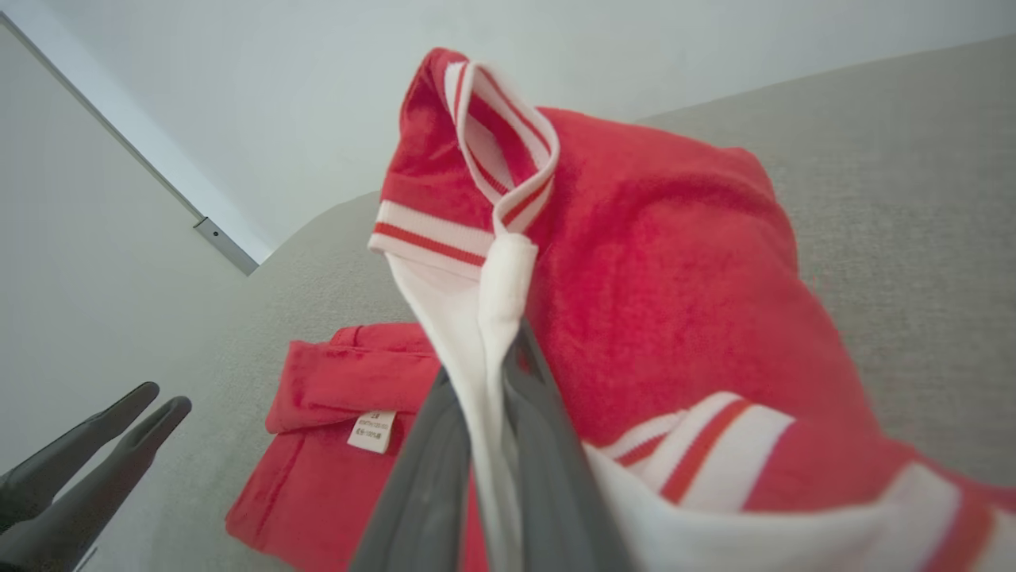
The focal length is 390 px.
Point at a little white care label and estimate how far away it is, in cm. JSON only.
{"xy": [371, 430], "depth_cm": 18.9}
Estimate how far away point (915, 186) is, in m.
0.17
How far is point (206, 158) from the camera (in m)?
0.92
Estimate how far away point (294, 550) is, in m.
0.17
